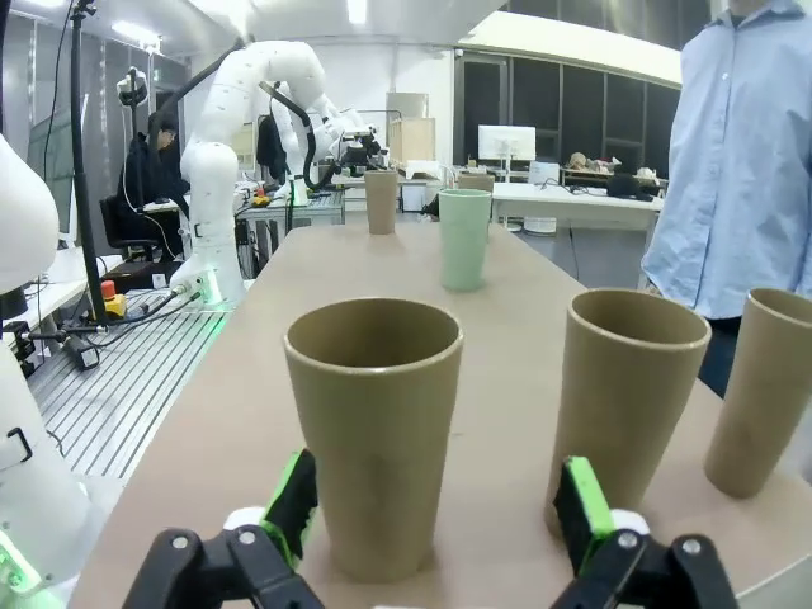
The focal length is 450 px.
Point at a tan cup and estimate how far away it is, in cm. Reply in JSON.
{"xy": [371, 433], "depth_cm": 19.2}
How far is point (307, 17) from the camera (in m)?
4.357
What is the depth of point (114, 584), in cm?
22.3
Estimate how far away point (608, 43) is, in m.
5.148
